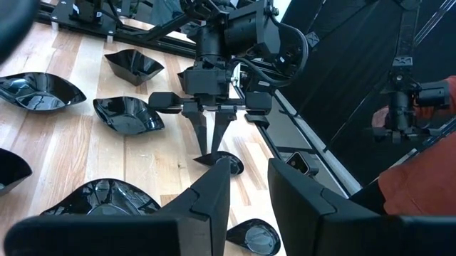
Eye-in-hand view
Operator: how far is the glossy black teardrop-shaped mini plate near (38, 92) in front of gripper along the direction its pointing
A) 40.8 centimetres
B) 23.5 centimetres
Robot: B
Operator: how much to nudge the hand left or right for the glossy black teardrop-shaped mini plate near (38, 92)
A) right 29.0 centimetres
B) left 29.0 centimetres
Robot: B
